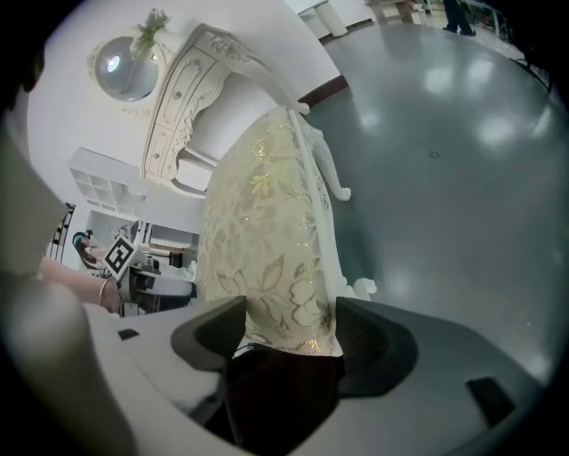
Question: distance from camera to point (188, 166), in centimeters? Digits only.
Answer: 112.1

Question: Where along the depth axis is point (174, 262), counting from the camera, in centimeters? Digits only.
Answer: 198.2

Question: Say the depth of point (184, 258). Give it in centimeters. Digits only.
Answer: 193.8

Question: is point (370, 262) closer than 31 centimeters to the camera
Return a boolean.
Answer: False

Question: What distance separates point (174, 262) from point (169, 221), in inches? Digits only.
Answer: 51.0

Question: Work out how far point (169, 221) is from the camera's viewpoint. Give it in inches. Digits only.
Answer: 46.5

